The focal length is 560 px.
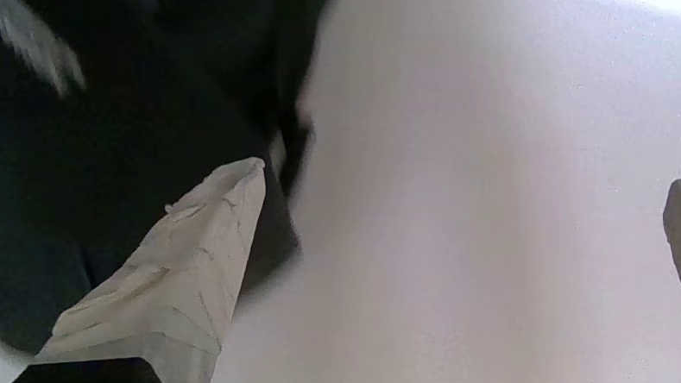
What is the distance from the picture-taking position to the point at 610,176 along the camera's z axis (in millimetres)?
445

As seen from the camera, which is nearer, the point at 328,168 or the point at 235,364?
the point at 235,364

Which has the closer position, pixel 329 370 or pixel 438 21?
pixel 329 370

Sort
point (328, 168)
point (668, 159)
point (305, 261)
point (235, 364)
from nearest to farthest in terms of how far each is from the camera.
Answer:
point (235, 364) < point (305, 261) < point (328, 168) < point (668, 159)

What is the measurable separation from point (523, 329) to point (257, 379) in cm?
17.7

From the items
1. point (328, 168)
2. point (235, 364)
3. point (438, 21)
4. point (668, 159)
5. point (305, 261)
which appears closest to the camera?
point (235, 364)

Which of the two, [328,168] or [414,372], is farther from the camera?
[328,168]

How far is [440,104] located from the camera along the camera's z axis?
1.531ft

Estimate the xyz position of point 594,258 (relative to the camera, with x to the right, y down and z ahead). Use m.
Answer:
(0.193, 0.051, 0.402)

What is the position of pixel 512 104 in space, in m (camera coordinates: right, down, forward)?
(0.150, -0.075, 0.475)

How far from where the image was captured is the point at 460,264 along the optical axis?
0.390 metres

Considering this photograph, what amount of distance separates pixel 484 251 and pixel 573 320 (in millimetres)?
79

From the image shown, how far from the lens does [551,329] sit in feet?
1.214

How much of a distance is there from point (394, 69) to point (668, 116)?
0.856 feet

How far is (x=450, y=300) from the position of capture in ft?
1.229

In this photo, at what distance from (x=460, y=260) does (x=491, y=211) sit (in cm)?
5.1

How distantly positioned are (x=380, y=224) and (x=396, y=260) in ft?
0.098

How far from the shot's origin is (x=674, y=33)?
21.82 inches

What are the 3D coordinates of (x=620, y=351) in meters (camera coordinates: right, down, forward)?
(0.196, 0.113, 0.365)

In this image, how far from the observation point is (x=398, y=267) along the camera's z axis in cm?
38.5

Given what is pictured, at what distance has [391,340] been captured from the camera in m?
0.357

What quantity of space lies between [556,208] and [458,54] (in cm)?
16.9

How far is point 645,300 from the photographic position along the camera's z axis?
0.388m
